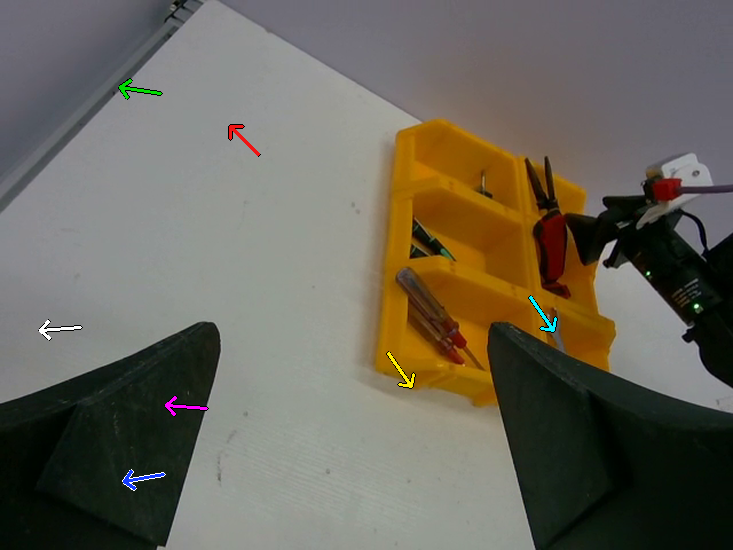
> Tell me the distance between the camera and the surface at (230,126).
541 mm
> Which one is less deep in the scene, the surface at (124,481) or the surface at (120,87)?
the surface at (124,481)
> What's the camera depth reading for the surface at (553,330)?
522 mm
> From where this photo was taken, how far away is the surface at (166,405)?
112 mm
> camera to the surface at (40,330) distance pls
361 mm
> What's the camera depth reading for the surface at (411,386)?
480 mm
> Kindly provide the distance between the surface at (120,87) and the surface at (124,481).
547 mm
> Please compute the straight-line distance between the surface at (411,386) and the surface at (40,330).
343 mm
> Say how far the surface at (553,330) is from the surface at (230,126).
457 mm
